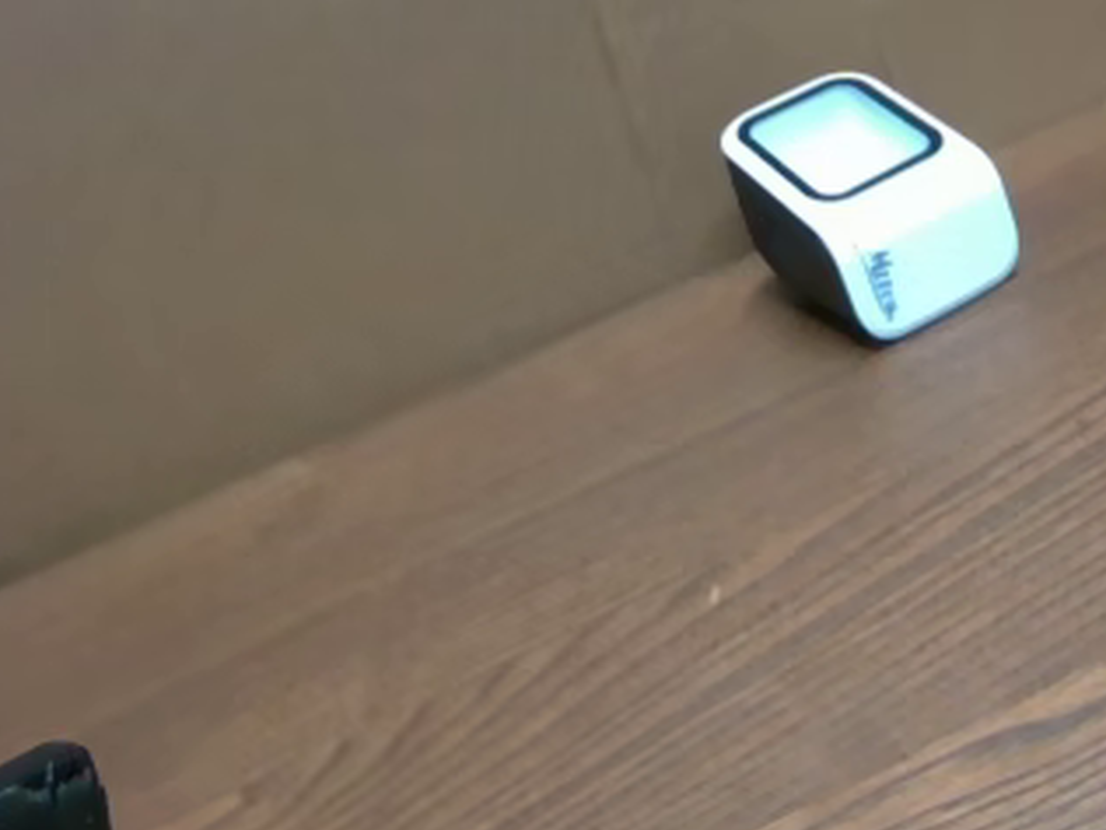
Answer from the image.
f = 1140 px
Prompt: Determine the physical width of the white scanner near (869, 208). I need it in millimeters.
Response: about 111 millimeters

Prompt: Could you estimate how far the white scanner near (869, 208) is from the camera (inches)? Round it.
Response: about 19 inches

